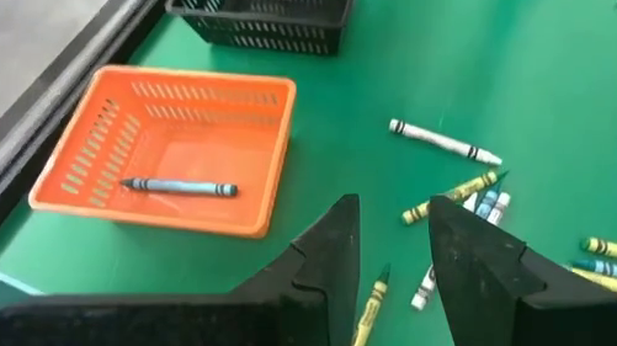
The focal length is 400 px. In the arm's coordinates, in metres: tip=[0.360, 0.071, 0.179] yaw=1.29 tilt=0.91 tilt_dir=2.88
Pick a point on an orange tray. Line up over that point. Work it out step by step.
Orange tray: pixel (164, 152)
Where the gripper would land: (383, 318)
Offset right in the picture ~ -0.175 m
Offset up in the picture ~ 0.124 m
Picture right, in the arm's axes = (cos(yaw), sin(yaw)) = (cos(1.29), sin(1.29)) = (0.277, 0.961)
Picture up, in the arm's axes = (-sin(yaw), cos(yaw)) = (-0.961, 0.277)
Move = offset right * picture right + offset up * picture up = -0.175 * (0.277, 0.961) + 0.124 * (-0.961, 0.277) = (-0.168, -0.134) m
Goal = tip + move = (0.360, 0.071) + (-0.168, -0.134) = (0.192, -0.063) m
Length of the move = sqrt((-0.168)**2 + (-0.134)**2) = 0.215 m
Lined up before the move (within 0.02 m)? 0.215 >= 0.02, so no
